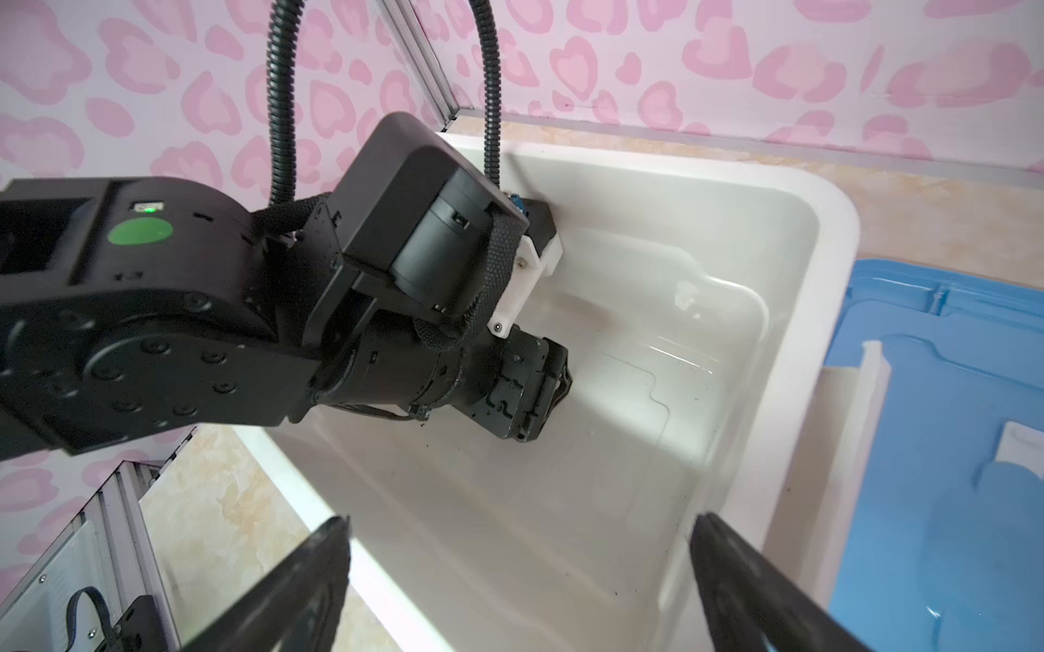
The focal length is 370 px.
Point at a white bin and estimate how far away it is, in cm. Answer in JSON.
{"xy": [658, 227], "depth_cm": 21.8}
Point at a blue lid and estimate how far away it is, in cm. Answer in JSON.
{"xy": [940, 578], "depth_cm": 20.3}
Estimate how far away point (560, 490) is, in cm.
29.5
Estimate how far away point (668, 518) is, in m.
0.26
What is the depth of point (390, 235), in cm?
13.5
